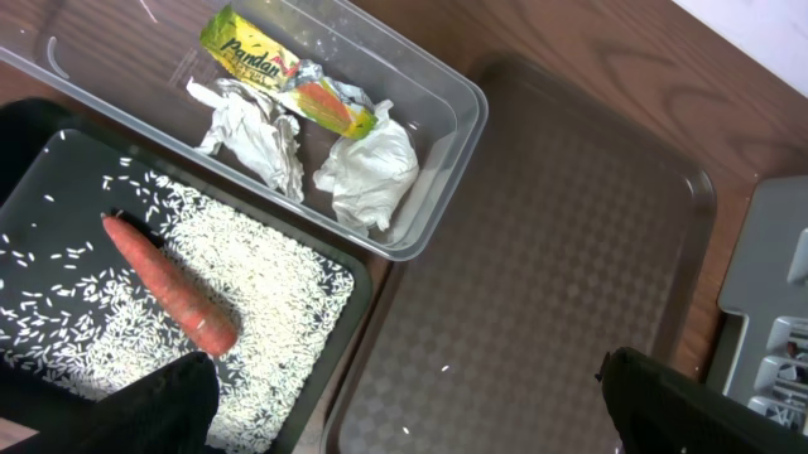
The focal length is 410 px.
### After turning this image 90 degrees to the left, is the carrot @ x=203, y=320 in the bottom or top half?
bottom

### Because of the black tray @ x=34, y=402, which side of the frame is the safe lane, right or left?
right

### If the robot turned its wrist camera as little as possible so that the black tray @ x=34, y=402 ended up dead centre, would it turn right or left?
left

